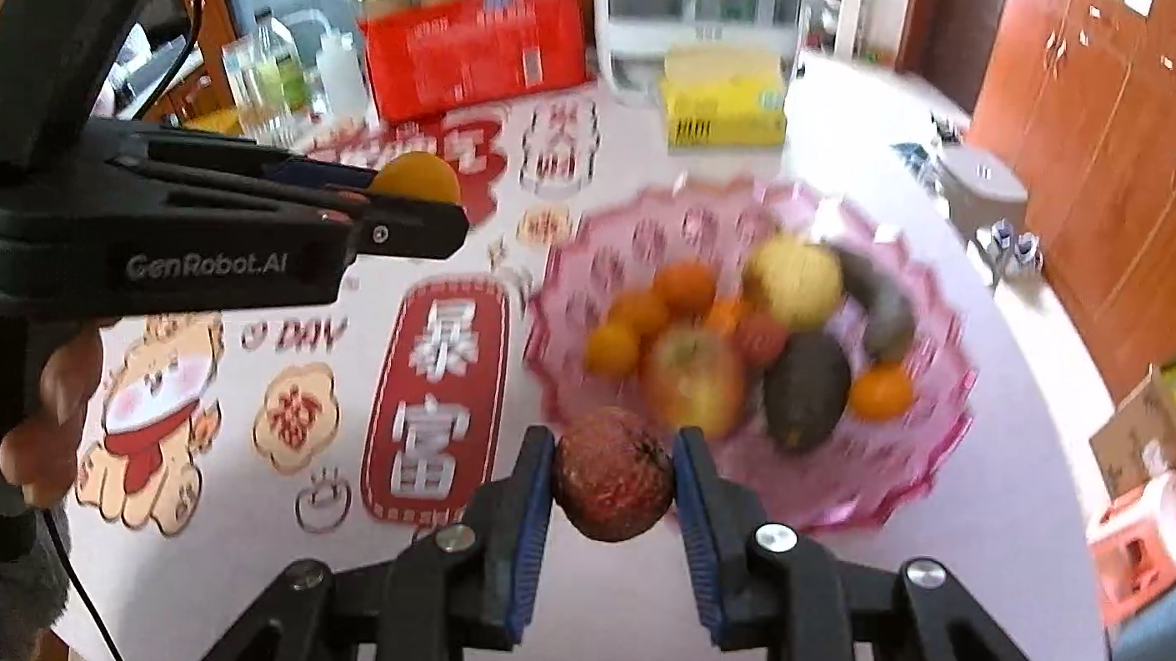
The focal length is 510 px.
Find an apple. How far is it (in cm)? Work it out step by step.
Location: (692, 379)
Edges: (642, 368), (745, 392)
Size in the image = √((745 − 642)² + (392 − 368)²) = 106 px
Physical size ≈ 5.9 cm
Depth = focal length × physical size / size in the image = 510 × 5.9 / 106 = 28.4 cm
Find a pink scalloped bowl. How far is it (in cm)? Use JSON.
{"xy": [868, 469], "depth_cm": 24.7}
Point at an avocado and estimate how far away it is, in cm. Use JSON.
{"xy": [808, 383], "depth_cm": 27.5}
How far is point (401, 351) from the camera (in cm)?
36.4
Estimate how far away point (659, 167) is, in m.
0.514
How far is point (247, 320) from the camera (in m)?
0.389
